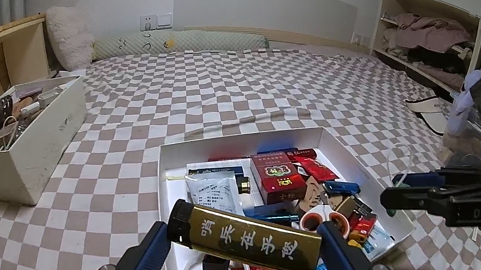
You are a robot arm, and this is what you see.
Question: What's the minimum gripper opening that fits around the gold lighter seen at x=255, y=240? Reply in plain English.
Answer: Maybe 2.2 cm.

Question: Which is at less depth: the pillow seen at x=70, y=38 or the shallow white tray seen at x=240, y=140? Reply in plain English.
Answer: That's the shallow white tray.

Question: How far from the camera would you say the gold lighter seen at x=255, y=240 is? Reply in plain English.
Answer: About 10.3 cm from the camera.

